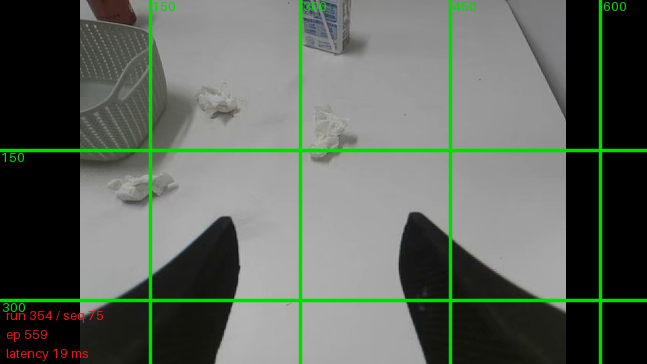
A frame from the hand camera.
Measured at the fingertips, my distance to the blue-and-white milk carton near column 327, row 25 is 0.423 meters.
